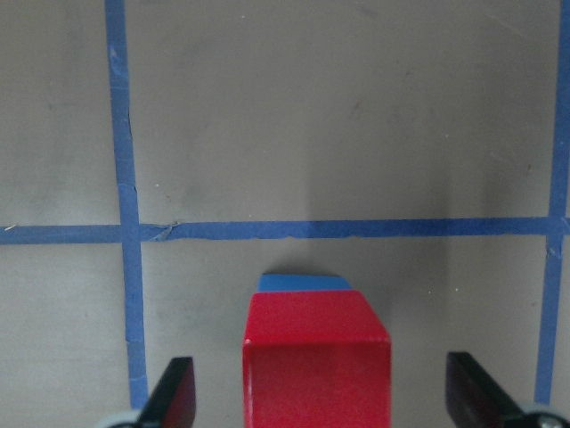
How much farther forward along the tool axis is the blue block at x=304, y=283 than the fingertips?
5.6 cm.
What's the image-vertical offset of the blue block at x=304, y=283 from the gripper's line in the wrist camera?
Up 1.5 cm.
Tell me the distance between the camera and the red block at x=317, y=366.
14.0 cm.
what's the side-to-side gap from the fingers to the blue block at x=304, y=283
Left 0.3 cm.
